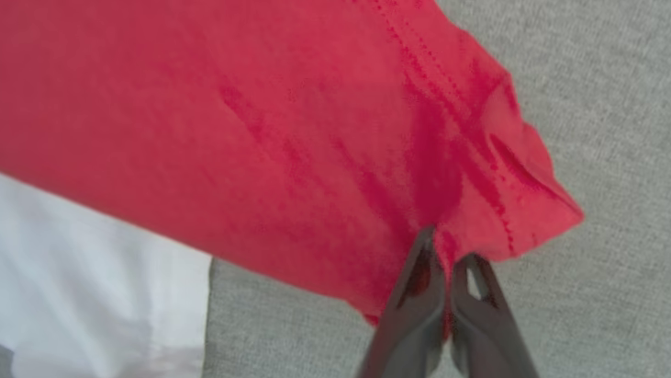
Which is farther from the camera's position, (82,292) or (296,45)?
(82,292)

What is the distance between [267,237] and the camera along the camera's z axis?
0.492 feet

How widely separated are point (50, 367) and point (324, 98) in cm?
13.2

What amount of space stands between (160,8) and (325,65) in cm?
4.7

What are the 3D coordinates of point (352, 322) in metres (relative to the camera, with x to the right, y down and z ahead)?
(0.006, 0.046, 0.156)

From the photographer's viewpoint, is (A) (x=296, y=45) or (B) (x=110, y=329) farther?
(B) (x=110, y=329)

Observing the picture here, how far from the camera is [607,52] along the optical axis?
0.122 metres

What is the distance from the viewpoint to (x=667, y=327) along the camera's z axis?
137 mm

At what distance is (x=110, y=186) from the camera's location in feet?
0.500

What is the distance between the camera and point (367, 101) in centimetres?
13.4

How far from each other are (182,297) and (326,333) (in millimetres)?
50

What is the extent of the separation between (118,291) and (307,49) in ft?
0.331

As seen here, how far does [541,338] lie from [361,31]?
116mm

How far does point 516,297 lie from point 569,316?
0.021m

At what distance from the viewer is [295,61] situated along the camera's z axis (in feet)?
0.442

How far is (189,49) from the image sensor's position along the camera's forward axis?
0.138m

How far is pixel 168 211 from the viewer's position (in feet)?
0.501

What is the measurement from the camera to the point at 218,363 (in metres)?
0.170

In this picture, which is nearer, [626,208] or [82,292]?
[626,208]

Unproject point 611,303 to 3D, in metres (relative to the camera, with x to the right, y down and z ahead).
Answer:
(0.093, 0.039, 0.138)

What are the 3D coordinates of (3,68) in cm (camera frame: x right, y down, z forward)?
(-9.3, -3.4, 14.5)
